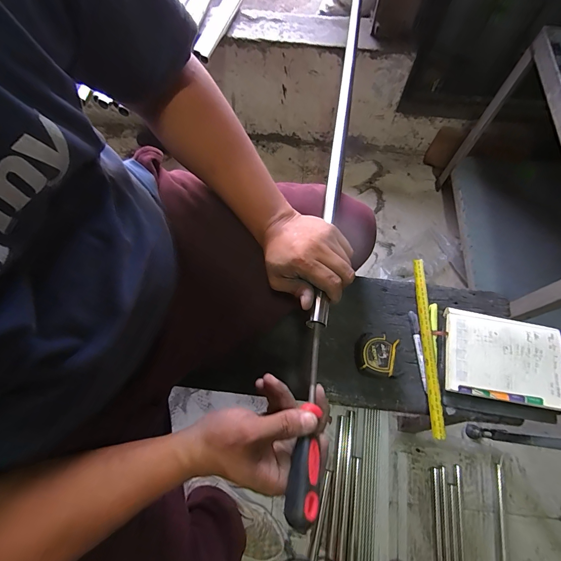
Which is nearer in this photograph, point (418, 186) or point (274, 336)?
point (274, 336)

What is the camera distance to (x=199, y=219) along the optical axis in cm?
44.5

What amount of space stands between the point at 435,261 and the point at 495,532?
0.763m

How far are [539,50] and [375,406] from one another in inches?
33.99

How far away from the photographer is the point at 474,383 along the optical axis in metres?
0.540

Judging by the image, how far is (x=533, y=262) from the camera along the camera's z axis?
857mm

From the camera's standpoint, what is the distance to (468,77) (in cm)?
103.0

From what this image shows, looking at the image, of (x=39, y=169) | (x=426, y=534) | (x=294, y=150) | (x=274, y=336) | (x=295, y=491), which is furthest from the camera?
(x=294, y=150)

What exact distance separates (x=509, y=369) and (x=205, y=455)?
0.530 meters

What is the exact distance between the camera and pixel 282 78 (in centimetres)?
105.2

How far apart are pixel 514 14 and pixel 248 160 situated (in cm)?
101.9

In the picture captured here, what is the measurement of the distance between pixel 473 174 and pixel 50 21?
1.169 metres

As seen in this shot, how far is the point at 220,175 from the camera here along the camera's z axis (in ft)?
1.338

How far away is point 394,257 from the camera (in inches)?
42.32

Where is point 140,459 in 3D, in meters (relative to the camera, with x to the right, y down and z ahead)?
(-0.134, 0.173, 0.310)

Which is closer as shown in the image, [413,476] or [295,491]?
[295,491]

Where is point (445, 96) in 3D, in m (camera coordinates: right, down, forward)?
(0.578, -0.639, 1.100)

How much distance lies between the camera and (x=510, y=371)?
0.544 metres

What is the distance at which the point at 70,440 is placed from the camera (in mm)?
329

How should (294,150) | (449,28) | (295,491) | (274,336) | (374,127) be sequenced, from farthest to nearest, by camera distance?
(294,150), (374,127), (449,28), (274,336), (295,491)

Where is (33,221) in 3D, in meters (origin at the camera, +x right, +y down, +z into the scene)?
(-0.179, -0.043, 0.239)

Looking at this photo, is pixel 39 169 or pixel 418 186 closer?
pixel 39 169

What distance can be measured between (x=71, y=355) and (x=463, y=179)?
3.881 feet
